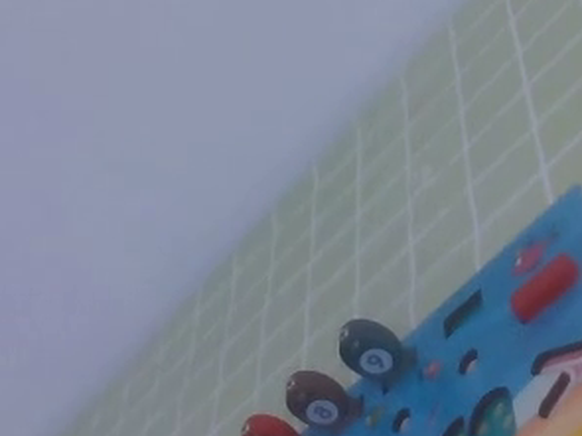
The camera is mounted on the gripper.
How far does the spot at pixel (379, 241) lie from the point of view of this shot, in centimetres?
approx. 66.9 cm
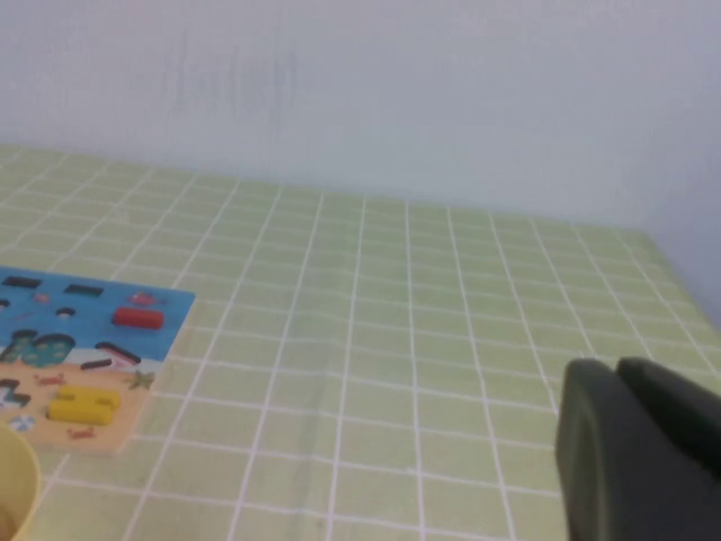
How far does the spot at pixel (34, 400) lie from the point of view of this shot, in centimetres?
approx. 38.9 cm
